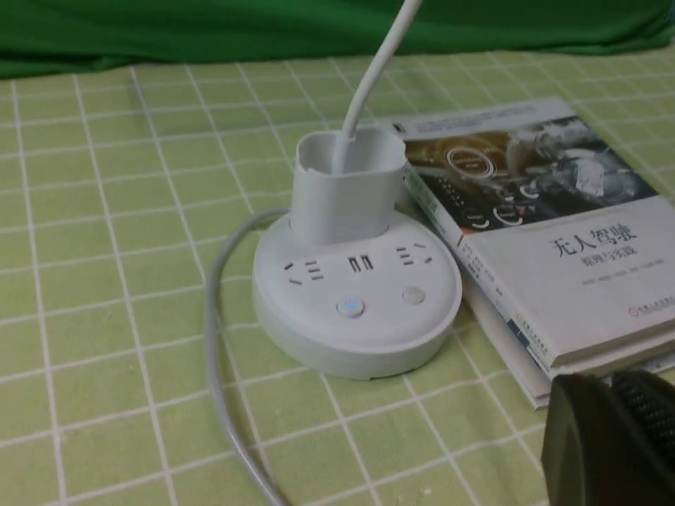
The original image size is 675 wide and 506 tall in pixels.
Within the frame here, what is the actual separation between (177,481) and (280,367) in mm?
86

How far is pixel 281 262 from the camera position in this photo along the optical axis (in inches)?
15.47

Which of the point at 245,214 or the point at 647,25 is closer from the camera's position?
the point at 245,214

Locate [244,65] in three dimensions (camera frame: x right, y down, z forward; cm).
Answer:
(-8.8, -17.8, 61.0)

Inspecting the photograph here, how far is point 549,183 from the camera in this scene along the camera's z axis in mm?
489

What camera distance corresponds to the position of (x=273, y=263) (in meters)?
0.392

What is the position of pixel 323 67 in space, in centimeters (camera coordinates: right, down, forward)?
(-1.4, -18.2, 62.8)

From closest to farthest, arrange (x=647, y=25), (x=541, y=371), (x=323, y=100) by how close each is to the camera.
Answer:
(x=541, y=371) → (x=323, y=100) → (x=647, y=25)

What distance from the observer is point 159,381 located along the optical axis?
14.04 inches

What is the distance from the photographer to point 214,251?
43.3 cm

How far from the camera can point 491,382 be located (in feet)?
1.267

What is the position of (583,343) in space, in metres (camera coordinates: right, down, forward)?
(0.145, 0.054, 0.371)

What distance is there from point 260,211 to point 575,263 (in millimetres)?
223

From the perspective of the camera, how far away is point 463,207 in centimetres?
44.6

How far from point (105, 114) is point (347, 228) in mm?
247

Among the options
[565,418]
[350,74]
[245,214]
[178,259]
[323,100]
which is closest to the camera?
[565,418]

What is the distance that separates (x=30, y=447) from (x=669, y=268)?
41.1 centimetres

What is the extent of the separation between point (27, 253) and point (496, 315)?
11.92 inches

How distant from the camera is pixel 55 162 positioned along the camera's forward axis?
47.4cm

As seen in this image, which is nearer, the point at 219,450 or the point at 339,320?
the point at 219,450

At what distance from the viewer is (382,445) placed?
346 mm

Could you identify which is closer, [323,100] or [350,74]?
[323,100]

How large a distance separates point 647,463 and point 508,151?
1.468ft
